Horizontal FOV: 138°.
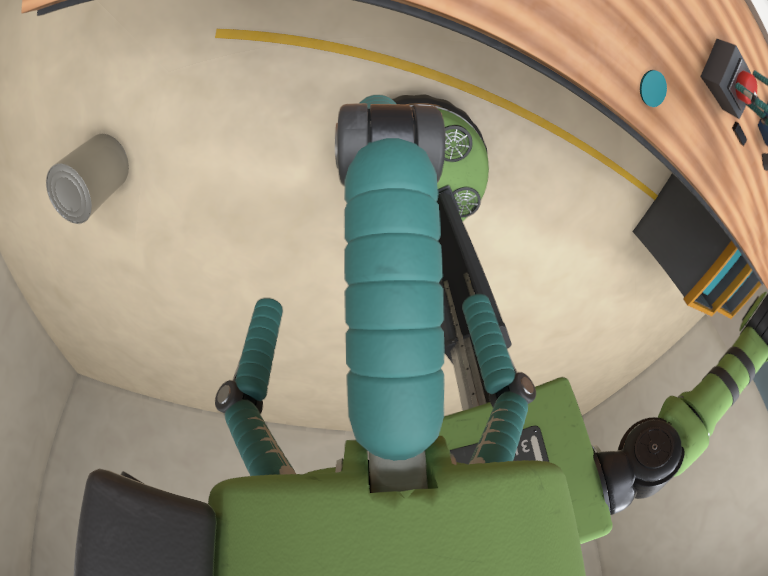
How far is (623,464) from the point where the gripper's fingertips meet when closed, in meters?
0.387

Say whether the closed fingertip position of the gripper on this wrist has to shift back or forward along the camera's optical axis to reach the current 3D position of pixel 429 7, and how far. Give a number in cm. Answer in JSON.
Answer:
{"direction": "forward", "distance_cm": 14.3}

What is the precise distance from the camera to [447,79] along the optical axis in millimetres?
1024

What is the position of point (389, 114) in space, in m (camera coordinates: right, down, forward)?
(0.001, -0.025, 0.042)

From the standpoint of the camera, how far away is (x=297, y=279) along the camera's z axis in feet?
5.673

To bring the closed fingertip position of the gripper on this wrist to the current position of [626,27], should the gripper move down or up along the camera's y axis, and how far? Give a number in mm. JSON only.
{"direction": "up", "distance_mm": 363}

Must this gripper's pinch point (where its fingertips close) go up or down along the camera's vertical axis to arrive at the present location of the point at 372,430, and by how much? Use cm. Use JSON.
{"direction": "down", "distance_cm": 3.1}

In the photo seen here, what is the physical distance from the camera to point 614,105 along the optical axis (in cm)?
34.7

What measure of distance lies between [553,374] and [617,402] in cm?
194.1

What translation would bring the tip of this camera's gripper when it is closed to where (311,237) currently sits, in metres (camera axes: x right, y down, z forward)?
(-0.354, -0.236, 1.405)

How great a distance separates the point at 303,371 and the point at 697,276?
2748 millimetres

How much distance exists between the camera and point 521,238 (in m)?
1.603

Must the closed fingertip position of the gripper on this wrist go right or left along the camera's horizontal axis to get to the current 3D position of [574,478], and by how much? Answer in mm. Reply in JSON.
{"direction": "right", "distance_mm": 229}

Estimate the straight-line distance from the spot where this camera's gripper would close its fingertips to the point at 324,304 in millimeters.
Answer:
1794

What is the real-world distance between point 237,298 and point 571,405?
6.091 ft

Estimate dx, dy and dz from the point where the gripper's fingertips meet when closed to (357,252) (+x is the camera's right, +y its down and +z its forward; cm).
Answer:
(0.1, 0.9, -9.0)

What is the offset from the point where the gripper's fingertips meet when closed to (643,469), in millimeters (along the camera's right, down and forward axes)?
(310, 227, 114)

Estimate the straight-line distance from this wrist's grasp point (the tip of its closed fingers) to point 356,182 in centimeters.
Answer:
8.9

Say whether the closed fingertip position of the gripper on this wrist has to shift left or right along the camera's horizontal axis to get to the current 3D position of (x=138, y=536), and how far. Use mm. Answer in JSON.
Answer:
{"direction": "left", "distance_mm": 30}

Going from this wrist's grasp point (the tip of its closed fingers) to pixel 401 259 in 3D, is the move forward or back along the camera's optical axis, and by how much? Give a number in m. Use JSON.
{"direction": "back", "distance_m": 0.091}
